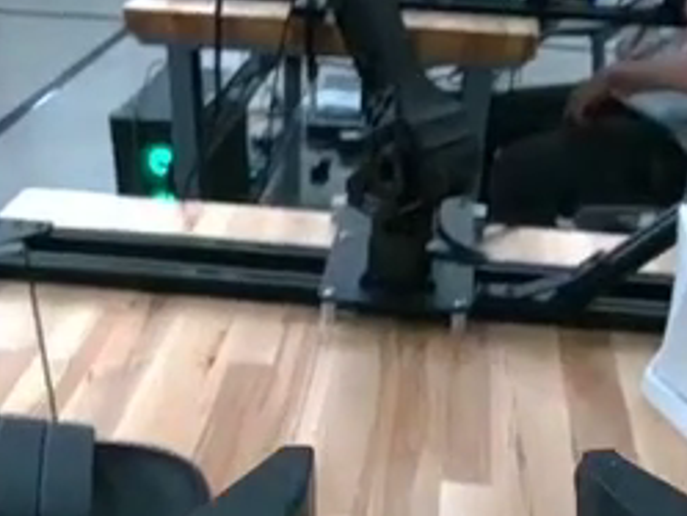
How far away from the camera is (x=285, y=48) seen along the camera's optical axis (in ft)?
5.737

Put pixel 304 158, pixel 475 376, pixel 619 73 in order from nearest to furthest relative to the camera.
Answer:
pixel 475 376
pixel 619 73
pixel 304 158

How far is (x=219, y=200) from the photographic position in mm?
2319

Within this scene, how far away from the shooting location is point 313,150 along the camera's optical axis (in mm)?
2934

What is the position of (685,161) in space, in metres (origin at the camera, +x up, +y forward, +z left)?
(0.206, 1.916, -0.736)

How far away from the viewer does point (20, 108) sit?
12.538 feet

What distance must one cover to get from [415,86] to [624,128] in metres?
1.363

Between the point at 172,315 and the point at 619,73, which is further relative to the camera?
the point at 619,73

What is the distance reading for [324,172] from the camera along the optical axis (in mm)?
2879

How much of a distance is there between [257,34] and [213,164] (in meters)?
0.535

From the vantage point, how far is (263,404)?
0.643 metres

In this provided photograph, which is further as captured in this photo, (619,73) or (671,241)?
(619,73)

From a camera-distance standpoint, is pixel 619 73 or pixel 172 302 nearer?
pixel 172 302

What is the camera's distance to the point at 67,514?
1.330 feet

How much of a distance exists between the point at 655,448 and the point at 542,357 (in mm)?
128

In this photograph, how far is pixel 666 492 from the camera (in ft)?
0.293

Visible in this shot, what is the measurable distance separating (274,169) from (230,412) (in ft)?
7.532

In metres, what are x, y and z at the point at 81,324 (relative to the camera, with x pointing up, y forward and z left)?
(-0.055, 0.735, 0.213)

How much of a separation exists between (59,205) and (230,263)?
0.690 feet

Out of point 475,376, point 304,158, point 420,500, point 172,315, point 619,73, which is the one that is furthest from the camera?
point 304,158

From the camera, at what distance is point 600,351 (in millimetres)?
717

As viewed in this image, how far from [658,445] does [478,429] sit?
12.5 cm

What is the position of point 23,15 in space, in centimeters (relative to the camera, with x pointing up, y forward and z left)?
(134.0, 517.1, 177.5)
